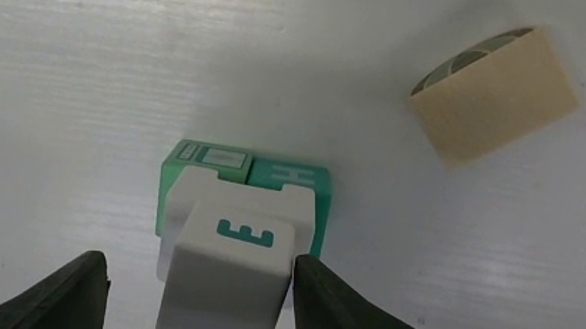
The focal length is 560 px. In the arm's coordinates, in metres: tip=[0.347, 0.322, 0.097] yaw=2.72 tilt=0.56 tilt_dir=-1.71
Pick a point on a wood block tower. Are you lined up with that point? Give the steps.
Wood block tower: at (243, 235)
Going straight down, the gripper lands at: (197, 267)
Error right in the image ≈ 0.012 m
Error up in the image ≈ 0.008 m
Image right, in the arm's axes = (cos(yaw), sin(yaw)) = (cos(2.72), sin(2.72)) = (-0.912, 0.409)
Image up, in the arm's axes = (-sin(yaw), cos(yaw)) = (-0.409, -0.912)
Move = error right * image right + error up * image up = 0.012 * (-0.912, 0.409) + 0.008 * (-0.409, -0.912) = (-0.014, -0.002) m
New position = tip + move = (0.347, 0.322) + (-0.014, -0.002) = (0.333, 0.320) m
Distance to move = sqrt((-0.014)^2 + (-0.002)^2) = 0.014 m
Lined up (within 0.02 m)? 0.014 < 0.02, so yes
